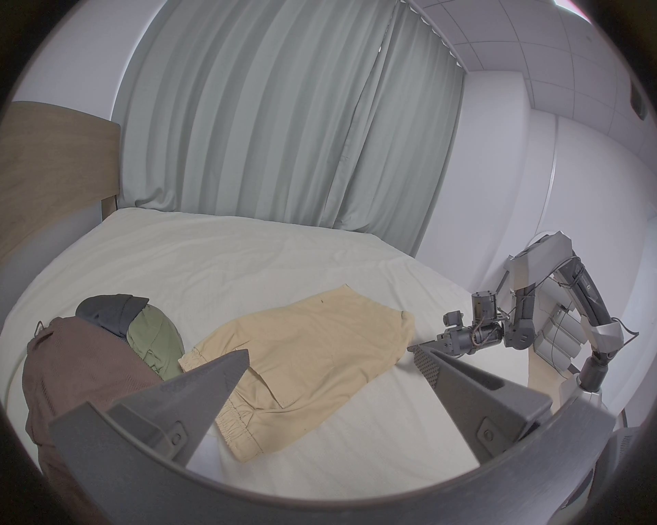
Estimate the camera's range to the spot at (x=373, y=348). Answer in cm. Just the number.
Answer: 32.3
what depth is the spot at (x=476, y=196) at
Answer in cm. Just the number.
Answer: 157.2
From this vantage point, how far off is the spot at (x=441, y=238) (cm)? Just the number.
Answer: 190.2
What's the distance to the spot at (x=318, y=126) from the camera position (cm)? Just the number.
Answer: 100.2
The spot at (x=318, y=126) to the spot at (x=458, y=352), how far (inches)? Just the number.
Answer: 53.0
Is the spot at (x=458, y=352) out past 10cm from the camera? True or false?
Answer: True.
